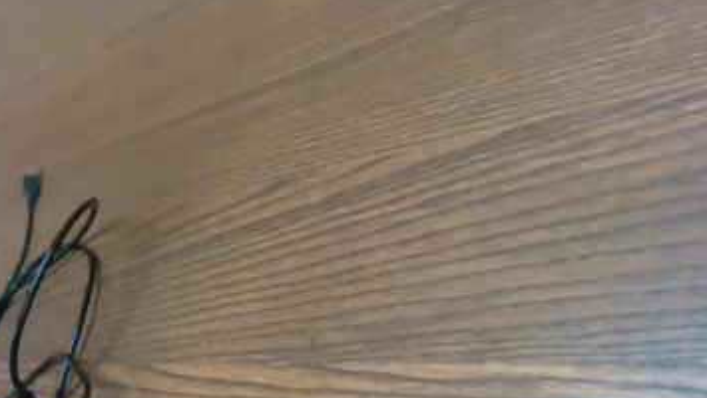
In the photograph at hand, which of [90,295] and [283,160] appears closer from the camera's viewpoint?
[283,160]

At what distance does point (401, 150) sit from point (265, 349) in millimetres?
132

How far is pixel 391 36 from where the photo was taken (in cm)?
42.1

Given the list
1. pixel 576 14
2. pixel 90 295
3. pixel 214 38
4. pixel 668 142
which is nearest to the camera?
pixel 668 142

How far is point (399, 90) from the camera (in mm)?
390

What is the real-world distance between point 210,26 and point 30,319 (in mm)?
297

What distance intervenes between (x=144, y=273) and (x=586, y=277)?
30.5cm

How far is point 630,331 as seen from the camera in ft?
0.796

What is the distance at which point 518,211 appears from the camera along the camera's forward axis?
29.8cm

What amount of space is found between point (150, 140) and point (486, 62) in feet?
1.013

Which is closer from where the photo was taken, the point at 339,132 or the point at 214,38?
the point at 339,132

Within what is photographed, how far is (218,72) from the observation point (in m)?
0.532

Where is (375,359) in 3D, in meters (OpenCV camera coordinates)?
(0.010, 0.075, 0.300)

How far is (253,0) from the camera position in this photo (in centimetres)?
56.2

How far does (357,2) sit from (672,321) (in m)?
0.314

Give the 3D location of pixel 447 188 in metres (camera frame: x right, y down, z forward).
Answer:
(0.047, -0.005, 0.329)

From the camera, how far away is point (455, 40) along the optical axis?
0.384m

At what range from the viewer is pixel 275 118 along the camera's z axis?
0.449m

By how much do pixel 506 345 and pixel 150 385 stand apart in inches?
8.97

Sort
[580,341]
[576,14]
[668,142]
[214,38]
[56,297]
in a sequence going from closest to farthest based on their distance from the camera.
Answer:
1. [580,341]
2. [668,142]
3. [576,14]
4. [56,297]
5. [214,38]

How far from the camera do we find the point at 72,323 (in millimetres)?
471

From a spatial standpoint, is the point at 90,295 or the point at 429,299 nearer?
the point at 429,299

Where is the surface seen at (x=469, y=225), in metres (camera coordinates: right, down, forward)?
(0.054, 0.013, 0.310)
